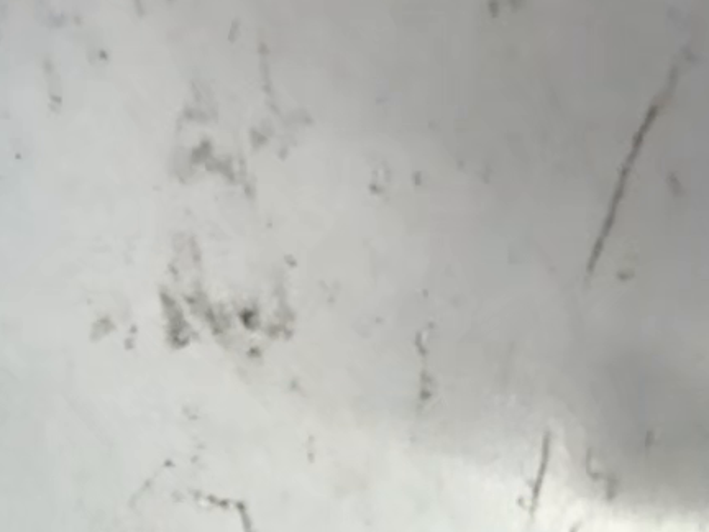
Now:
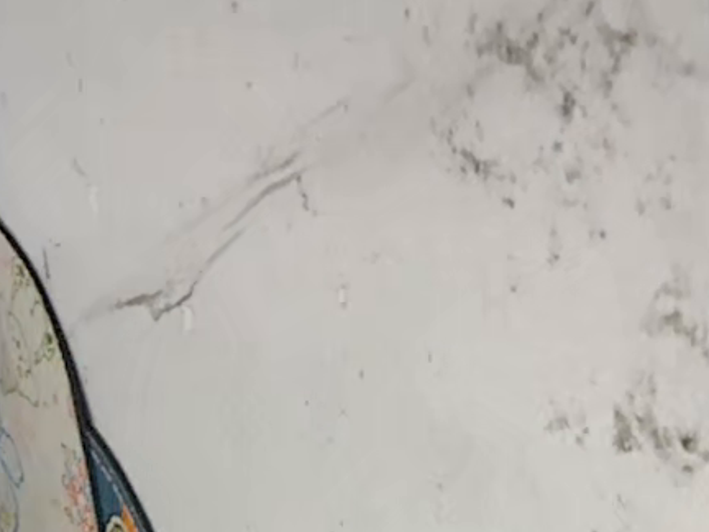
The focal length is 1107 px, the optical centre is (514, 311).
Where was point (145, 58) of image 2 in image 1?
out of view
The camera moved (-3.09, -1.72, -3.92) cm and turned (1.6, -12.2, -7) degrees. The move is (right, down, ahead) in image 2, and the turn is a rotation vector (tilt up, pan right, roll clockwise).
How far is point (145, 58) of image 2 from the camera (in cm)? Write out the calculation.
Match in image 1: out of view, so can't triangulate
Depth ≈ 28.1 cm
